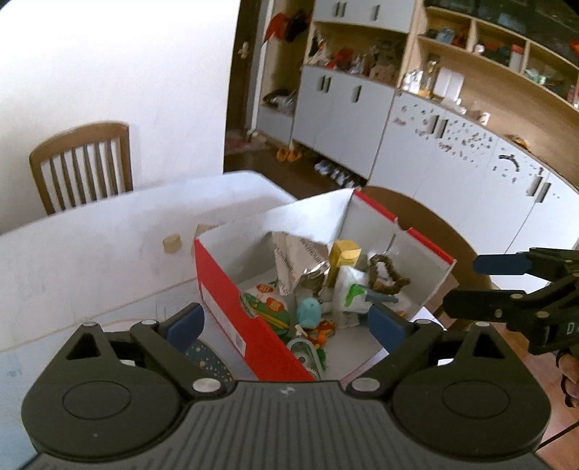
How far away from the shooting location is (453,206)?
1.614 m

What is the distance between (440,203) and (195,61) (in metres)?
1.749

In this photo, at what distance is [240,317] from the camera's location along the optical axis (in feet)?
0.840

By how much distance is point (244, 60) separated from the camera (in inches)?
99.53

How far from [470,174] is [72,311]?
1.978 metres

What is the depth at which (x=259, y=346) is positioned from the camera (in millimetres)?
241

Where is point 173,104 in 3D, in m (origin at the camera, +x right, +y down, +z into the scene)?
(-0.515, -0.626, 1.041)

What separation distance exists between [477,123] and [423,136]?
424mm

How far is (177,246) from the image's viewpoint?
419 millimetres

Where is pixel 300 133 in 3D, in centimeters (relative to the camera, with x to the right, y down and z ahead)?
(13.6, -107.1, 254.0)

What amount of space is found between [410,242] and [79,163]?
3.996ft

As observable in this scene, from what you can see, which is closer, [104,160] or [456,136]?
[104,160]

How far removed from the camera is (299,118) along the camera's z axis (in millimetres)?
2473

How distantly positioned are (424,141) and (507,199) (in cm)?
70.6

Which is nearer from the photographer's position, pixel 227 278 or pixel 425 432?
pixel 425 432

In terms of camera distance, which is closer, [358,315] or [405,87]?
[358,315]

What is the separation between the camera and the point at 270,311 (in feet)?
1.022

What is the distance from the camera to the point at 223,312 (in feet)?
0.954

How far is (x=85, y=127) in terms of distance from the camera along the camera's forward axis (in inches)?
30.39

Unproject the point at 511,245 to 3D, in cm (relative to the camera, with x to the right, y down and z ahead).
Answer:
(148.8, 2.5, 132.7)

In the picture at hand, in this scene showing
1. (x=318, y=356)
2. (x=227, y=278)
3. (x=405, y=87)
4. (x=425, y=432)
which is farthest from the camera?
(x=405, y=87)

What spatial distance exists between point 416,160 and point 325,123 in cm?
92.1

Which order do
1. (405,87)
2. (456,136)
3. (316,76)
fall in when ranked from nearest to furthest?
(456,136), (405,87), (316,76)
